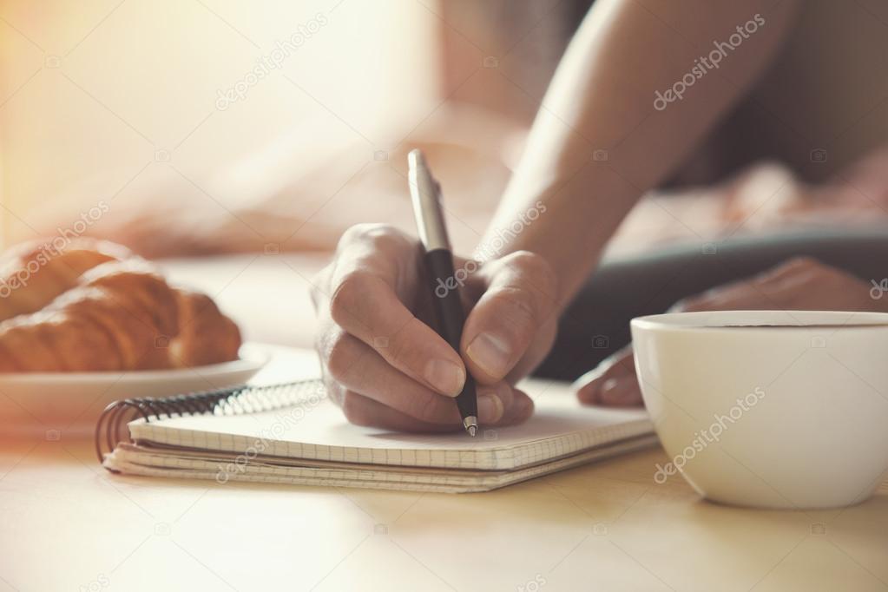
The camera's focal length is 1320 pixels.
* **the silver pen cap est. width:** 13 millimetres
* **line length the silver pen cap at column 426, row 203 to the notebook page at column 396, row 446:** 134 millimetres
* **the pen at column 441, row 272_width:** 11 millimetres
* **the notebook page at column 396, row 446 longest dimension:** 212 millimetres
